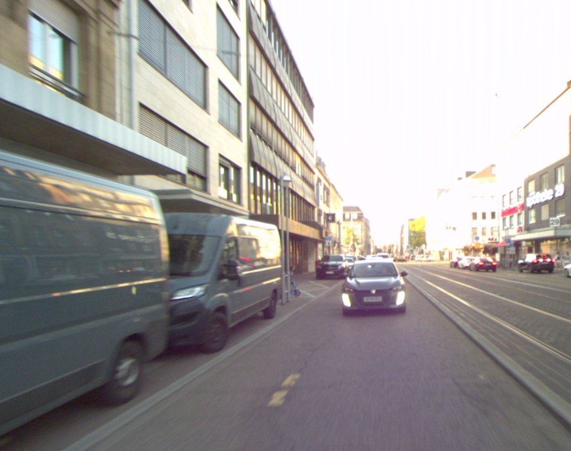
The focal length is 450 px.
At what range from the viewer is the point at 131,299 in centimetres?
537

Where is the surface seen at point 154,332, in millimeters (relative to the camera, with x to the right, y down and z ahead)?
(-1498, 1321, 5823)

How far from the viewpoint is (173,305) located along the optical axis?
7.35 metres

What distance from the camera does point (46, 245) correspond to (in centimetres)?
422

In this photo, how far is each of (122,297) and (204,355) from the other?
2.64 metres

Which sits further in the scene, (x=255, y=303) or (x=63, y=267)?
(x=255, y=303)

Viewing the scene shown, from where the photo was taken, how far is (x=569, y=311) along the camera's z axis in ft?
34.6

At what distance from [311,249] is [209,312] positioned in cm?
3950

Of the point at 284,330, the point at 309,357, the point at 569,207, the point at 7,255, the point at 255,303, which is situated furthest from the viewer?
the point at 569,207

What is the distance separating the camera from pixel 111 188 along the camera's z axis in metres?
12.2

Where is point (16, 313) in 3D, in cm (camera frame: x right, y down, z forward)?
(-192, 68, 380)

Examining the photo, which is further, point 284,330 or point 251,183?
point 251,183

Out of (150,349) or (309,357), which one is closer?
(150,349)

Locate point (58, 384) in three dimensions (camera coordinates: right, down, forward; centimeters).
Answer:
(-184, 136, 420)

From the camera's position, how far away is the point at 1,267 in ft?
12.2

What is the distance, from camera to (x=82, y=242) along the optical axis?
464 cm

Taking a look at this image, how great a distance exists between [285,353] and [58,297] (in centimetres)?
453

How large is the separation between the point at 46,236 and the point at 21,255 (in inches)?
12.1

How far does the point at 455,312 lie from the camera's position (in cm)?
1128

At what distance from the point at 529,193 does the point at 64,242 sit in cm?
5050

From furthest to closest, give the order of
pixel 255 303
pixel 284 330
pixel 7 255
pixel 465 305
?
1. pixel 465 305
2. pixel 284 330
3. pixel 255 303
4. pixel 7 255

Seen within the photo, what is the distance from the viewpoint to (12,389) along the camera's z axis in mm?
3697

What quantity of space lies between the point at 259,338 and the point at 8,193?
644cm
